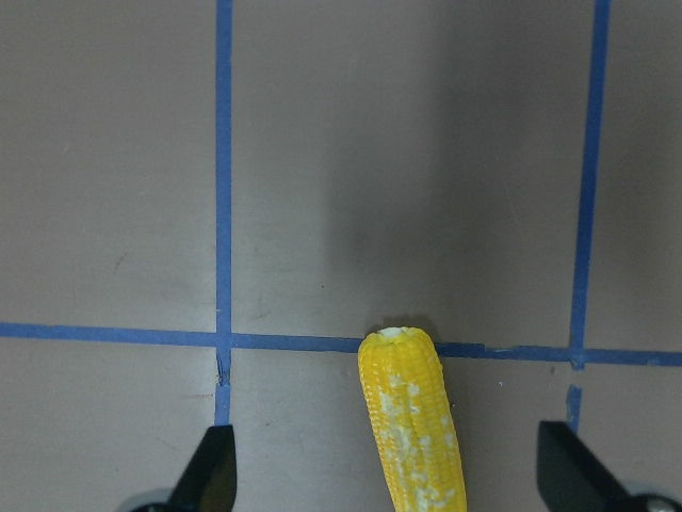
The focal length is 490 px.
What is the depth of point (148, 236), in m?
0.33
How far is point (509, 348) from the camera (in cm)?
33.7
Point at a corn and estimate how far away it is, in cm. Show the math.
Position in the image: (401, 368)
Endpoints: (373, 430), (450, 414)
Span in the image = sqrt((450 - 373)^2 + (430 - 414)^2) = 79 px
Real span: about 4.9 cm
Depth = focal length * real span / span in the image = 490 * 4.9 / 79 = 30.4 cm
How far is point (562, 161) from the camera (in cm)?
32.4
